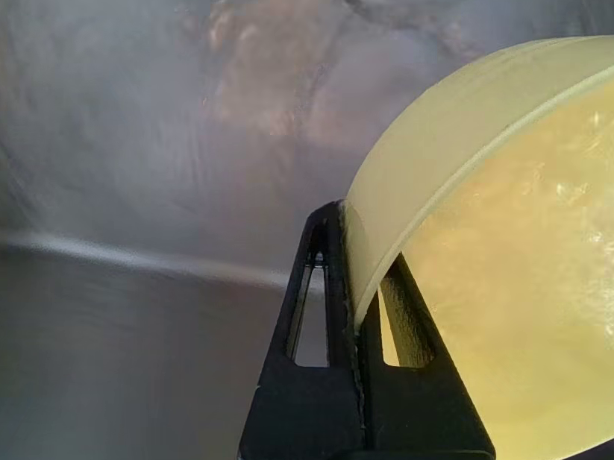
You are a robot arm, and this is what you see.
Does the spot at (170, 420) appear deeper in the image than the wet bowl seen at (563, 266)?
Yep.

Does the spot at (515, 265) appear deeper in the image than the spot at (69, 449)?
Nope.

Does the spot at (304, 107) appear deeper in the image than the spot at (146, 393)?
Yep.

